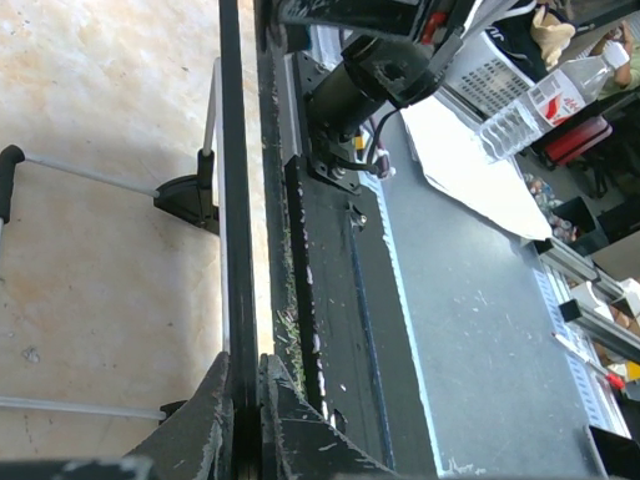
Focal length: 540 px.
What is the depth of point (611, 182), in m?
4.862
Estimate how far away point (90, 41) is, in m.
0.415
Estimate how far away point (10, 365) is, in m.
0.264
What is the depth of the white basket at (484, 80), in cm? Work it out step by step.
Actual size: about 9.4 cm
Edges: (464, 97), (505, 58)
Size in the image = sqrt((505 - 464)^2 + (97 - 58)^2) = 57 px
Depth = focal length * actual size / size in the image = 540 * 9.4 / 57 = 89.1 cm
